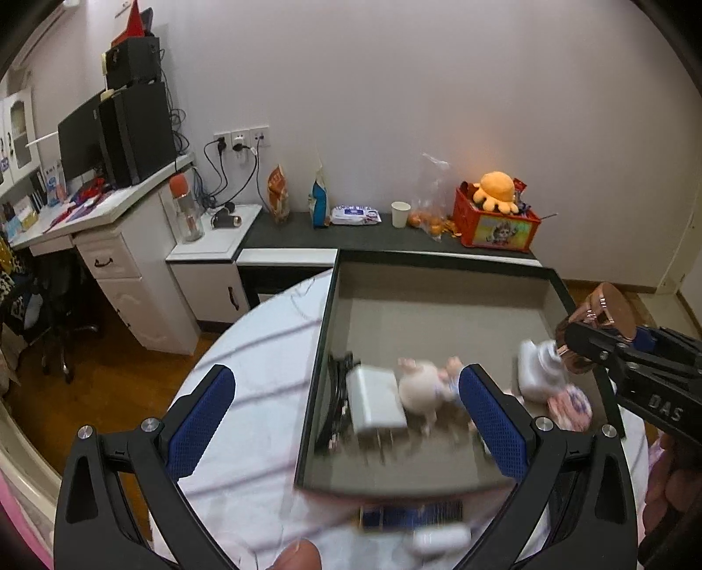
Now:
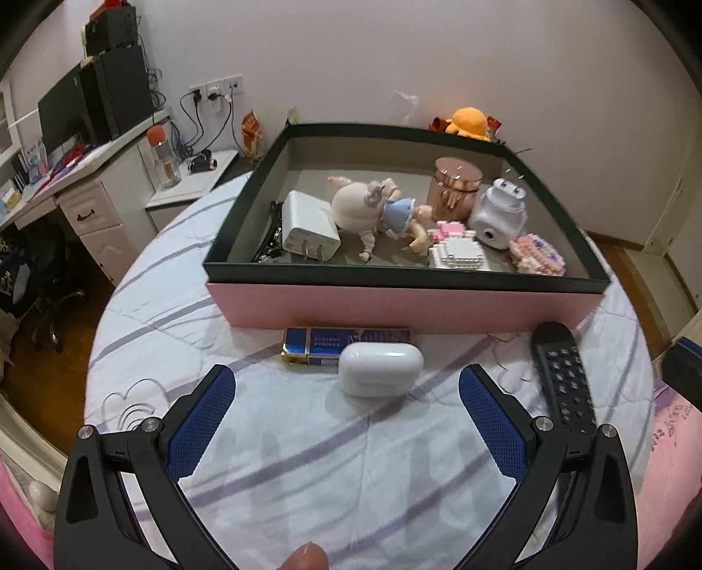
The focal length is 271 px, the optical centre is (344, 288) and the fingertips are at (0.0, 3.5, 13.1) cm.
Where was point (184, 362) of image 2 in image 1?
[264, 526]
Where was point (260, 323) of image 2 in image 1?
[335, 499]
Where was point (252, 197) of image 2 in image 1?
[320, 366]
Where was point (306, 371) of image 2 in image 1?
[376, 534]
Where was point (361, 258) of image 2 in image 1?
[422, 432]
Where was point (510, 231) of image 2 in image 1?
[550, 388]
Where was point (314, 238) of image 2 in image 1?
[385, 427]
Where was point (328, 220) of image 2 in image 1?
[395, 401]
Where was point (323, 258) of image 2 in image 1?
[390, 438]
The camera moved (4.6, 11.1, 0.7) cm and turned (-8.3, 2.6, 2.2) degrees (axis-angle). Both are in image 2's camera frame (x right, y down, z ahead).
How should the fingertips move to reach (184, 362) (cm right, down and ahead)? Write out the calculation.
In image 1: (264, 526)
Lens distortion: too large to triangulate
Depth ≈ 15.4 cm
Right of the camera ≈ -10.8 cm
Down from the camera ≈ 4.9 cm
Offset = (right, down, depth) - fingertips = (-10.8, 4.9, 15.4) - (0.0, 3.5, 13.1) = (-10.8, 1.4, 2.3) cm
If I closed now, would that point be between the fingertips? no
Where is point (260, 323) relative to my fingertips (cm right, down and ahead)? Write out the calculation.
In image 1: (335, 499)
Lens distortion: too large to triangulate
Depth ≈ 16.9 cm
Right of the camera ≈ -5.4 cm
Down from the camera ≈ 2.2 cm
Offset = (right, down, depth) - fingertips = (-5.4, 2.2, 16.9) - (0.0, 3.5, 13.1) = (-5.4, -1.3, 3.8) cm
If I closed now, would that point be between the fingertips? no
